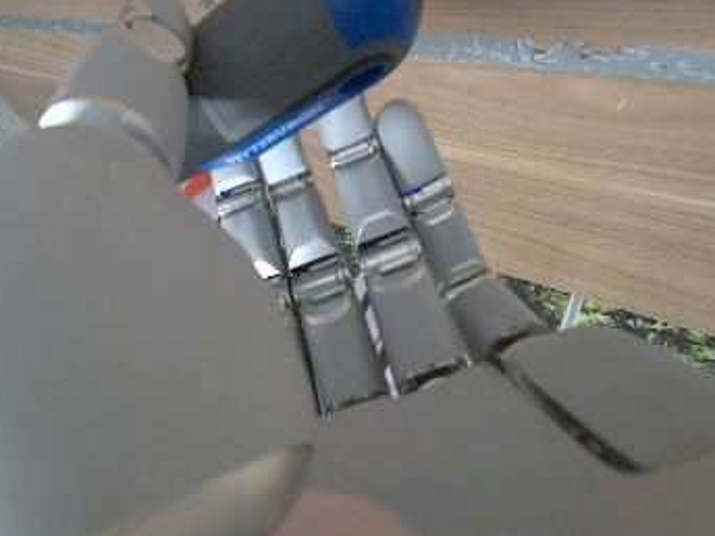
Going straight from the screwdriver @ column 292, row 21 to pixel column 57, row 28 covers 528 mm.
Seen from the camera, the screwdriver @ column 292, row 21 lies at a depth of 102 mm.
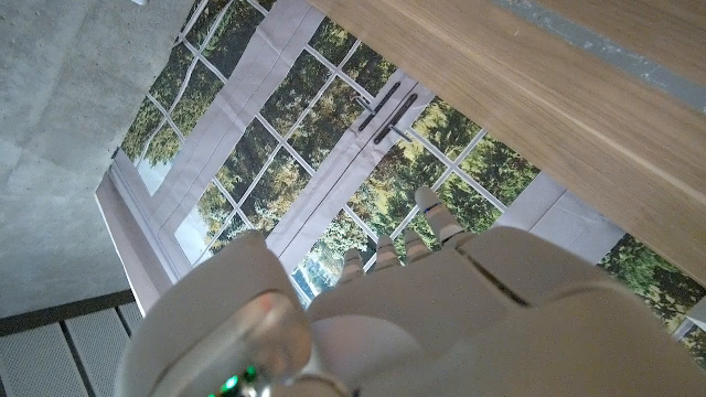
Going straight from pixel column 59, row 356 to pixel column 191, row 49 covers 1313 mm.
Seen from the camera, pixel column 59, row 356 lies at a depth of 1046 mm.
